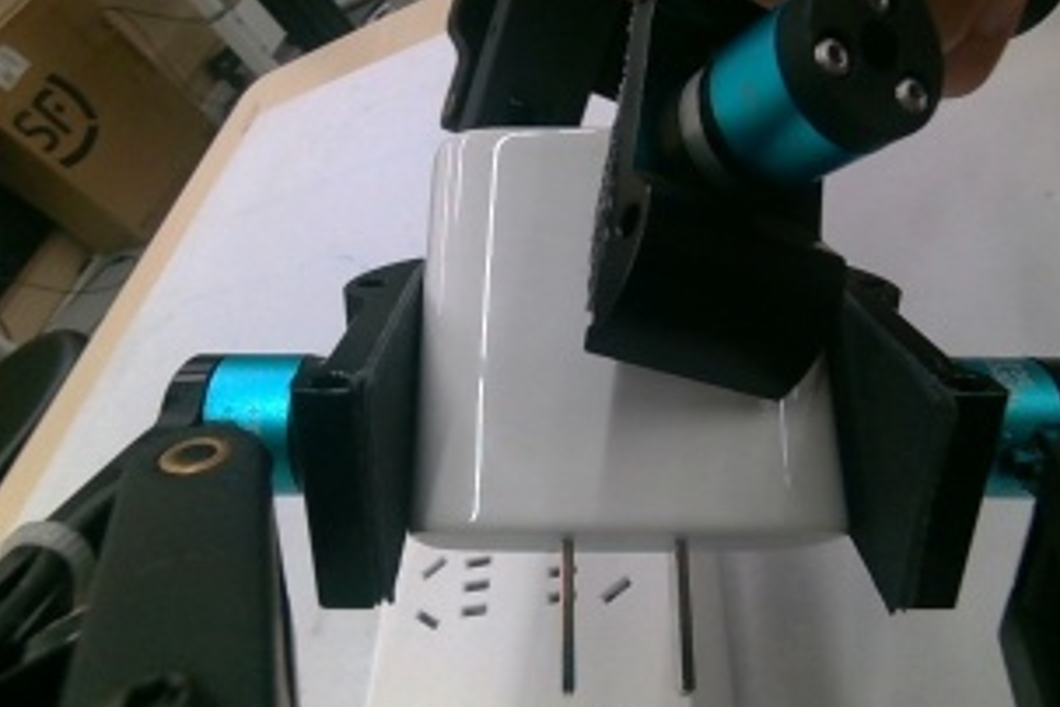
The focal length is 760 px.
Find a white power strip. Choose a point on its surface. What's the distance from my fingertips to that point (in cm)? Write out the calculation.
Where the fingertips would meet: at (610, 362), depth ~ 11.4 cm
White power strip: at (470, 638), depth ~ 18.9 cm
Forward = object depth - fingertip depth = 18.9 - 11.4 = 7.5 cm
Right of the fingertips ~ -2.8 cm
Down from the fingertips ~ 7.4 cm
Straight-line distance = sqrt(forward**2 + right**2 + down**2) = sqrt(7.5**2 + (-2.8)**2 + 7.4**2) = 10.9 cm
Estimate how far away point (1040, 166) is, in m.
0.225
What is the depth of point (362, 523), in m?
0.074
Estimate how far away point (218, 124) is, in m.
2.642
